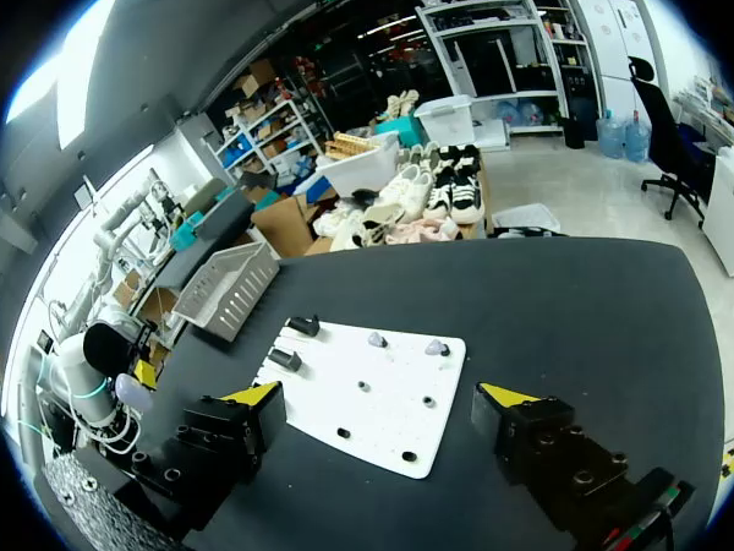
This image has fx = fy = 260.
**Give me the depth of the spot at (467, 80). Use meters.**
2.010 m

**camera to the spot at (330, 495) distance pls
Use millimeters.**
203 mm

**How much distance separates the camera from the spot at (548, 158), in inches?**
71.5 in

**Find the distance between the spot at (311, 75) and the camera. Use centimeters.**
278.2 cm

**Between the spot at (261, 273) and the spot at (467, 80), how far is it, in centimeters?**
285.0 cm

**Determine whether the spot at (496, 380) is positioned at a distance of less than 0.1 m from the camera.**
no

